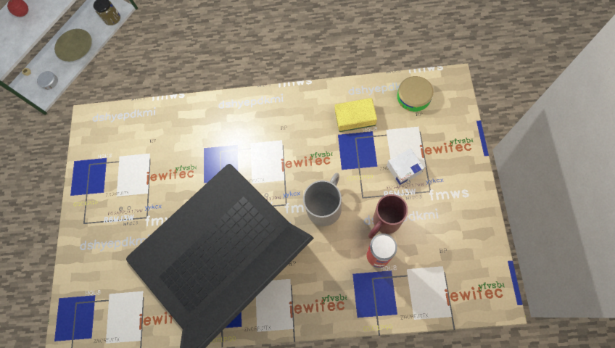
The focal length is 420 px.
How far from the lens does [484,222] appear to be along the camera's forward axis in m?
0.96

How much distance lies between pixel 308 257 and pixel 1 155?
1.71 metres

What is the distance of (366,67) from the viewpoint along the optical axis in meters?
1.92

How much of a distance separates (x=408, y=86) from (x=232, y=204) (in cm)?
51.7

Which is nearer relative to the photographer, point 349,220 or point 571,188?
point 349,220

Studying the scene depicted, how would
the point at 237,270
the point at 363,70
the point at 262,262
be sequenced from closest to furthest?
the point at 262,262 → the point at 237,270 → the point at 363,70

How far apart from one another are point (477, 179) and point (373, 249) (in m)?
0.34

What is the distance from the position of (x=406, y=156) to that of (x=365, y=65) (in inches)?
41.11

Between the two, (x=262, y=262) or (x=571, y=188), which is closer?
(x=262, y=262)

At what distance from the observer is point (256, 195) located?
1.01 metres

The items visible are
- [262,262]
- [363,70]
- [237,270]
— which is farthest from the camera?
[363,70]

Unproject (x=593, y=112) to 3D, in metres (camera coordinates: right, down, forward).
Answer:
(0.725, -0.155, 1.076)

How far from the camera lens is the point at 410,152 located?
98.9 centimetres

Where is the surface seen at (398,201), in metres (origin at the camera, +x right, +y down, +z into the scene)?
(0.196, 0.059, 0.915)

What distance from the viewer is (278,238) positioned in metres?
0.95

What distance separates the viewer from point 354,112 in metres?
1.03

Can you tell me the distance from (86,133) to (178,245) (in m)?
0.41

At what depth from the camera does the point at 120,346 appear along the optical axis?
940 millimetres

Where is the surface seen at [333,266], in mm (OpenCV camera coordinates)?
(58, 209, 959)

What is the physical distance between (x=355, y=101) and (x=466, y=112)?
279mm

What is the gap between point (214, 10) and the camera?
2093 mm

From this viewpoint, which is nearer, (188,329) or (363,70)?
(188,329)

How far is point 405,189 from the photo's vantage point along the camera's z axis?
1002 millimetres
